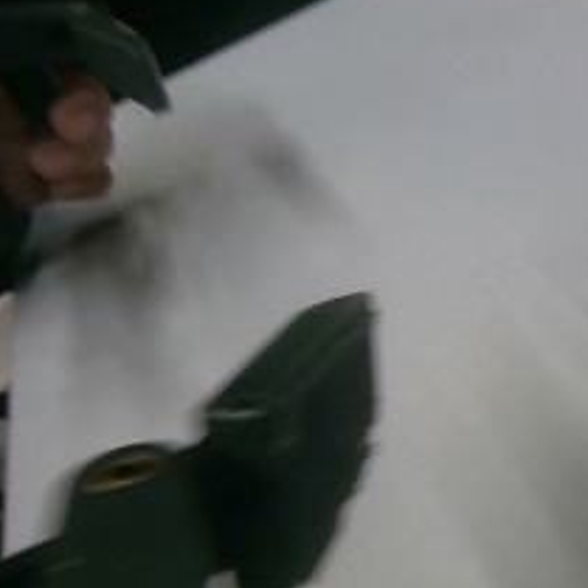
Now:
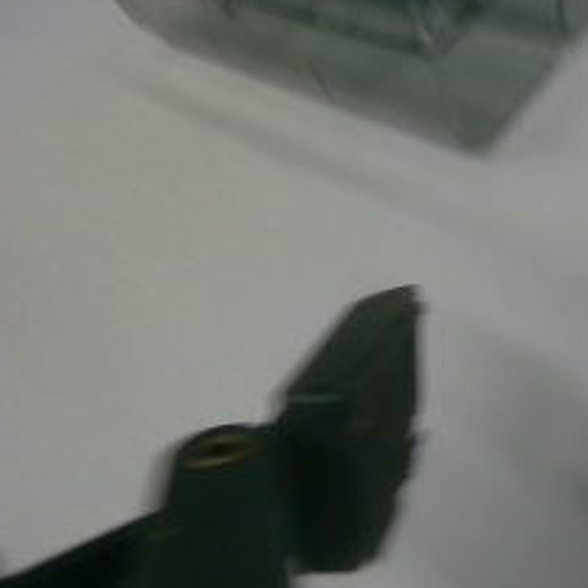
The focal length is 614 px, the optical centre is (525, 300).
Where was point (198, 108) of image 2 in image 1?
out of view
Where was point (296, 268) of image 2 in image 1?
out of view
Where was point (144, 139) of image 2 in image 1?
out of view
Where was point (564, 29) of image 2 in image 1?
out of view
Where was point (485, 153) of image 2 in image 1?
out of view
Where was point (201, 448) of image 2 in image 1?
on the gripper
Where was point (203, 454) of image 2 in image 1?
on the gripper
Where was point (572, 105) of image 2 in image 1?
out of view
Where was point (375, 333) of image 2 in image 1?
on the gripper
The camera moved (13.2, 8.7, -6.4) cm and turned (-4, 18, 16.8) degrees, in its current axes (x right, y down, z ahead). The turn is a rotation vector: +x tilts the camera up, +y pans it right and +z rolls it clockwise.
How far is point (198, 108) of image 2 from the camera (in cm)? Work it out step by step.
Same point in image 1: out of view, so can't triangulate
Depth: about 23.8 cm
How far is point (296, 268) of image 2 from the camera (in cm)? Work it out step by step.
Same point in image 1: out of view, so can't triangulate
Depth: about 18.7 cm
